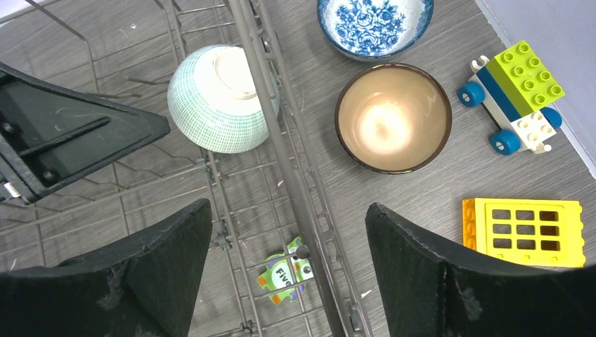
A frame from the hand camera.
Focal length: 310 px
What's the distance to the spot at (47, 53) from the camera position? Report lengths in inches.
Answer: 16.5 inches.
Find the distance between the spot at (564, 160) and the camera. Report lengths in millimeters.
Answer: 328 millimeters.
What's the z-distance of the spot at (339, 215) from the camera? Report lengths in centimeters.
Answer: 35.0 centimeters.
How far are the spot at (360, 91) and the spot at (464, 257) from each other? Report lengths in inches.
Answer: 10.3 inches.
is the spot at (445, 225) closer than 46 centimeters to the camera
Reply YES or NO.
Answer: YES.
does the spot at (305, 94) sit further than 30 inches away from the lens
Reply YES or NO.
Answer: NO.
